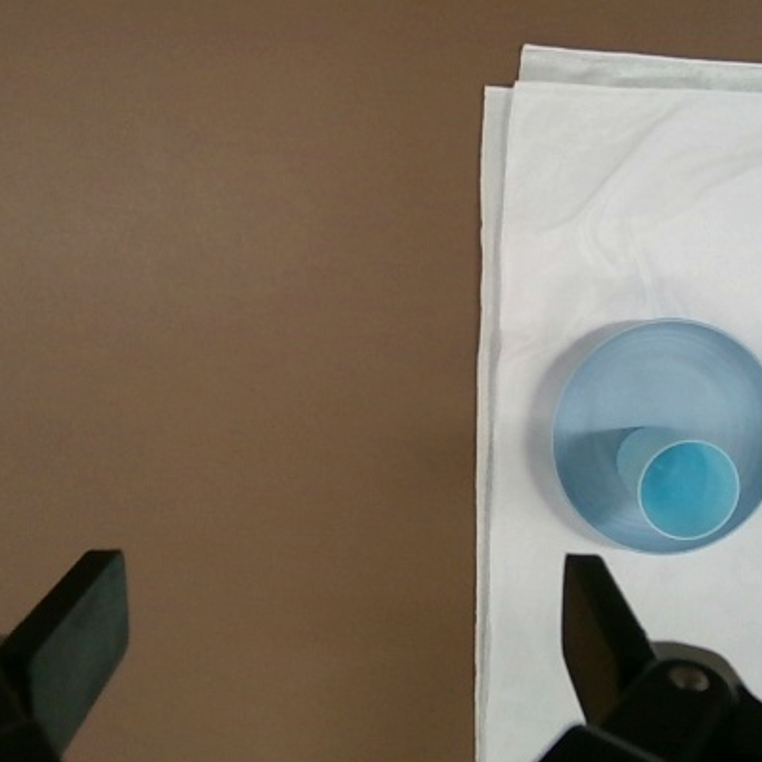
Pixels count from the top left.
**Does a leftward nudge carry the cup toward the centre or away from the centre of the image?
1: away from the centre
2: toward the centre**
2

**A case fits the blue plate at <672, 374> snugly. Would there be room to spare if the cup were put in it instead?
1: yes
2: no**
1

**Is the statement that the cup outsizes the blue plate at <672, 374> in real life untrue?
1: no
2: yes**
2

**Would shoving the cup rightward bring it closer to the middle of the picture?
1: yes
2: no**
2

